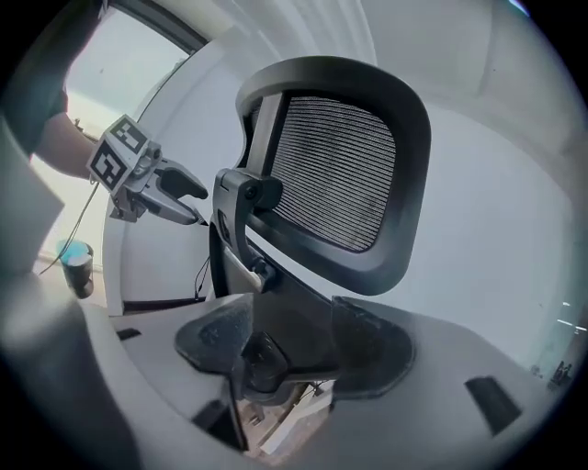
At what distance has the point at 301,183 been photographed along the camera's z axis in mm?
149

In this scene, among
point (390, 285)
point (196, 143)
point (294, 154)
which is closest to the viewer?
point (390, 285)

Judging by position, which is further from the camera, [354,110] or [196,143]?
[196,143]

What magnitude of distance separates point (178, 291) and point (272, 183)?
1.077m

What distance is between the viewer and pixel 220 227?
0.169m

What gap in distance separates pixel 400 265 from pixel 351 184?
3.66 inches

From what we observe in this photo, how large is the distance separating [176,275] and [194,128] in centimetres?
84.1

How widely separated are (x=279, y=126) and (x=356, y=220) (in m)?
0.128

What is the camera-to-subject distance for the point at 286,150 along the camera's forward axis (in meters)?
0.146

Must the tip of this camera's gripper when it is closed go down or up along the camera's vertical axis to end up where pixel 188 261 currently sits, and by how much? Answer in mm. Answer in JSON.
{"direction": "down", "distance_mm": 126}

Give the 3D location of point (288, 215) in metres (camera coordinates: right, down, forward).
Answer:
(-0.007, -0.020, 0.163)

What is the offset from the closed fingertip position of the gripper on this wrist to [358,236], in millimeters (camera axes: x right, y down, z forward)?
(71, -49, 25)

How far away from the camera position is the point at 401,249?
0.112 metres

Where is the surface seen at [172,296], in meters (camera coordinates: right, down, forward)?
(-0.841, 0.447, 0.715)

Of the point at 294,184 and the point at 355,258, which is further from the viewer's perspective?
the point at 294,184

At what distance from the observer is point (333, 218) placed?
0.462 feet

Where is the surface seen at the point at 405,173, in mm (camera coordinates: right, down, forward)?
(96, -51, 96)

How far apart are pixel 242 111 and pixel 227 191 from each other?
0.554 feet

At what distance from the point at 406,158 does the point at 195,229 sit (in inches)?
34.43

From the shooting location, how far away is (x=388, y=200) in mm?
112

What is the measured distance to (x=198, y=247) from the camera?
2.408 ft

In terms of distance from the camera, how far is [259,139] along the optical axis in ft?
0.447

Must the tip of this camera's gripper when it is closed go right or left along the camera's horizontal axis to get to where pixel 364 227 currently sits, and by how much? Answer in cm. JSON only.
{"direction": "right", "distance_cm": 7.5}

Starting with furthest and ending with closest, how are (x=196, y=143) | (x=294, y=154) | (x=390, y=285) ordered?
1. (x=196, y=143)
2. (x=294, y=154)
3. (x=390, y=285)

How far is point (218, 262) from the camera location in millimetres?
391

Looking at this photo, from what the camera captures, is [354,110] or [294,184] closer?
[354,110]

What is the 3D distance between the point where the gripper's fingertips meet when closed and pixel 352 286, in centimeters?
6.8
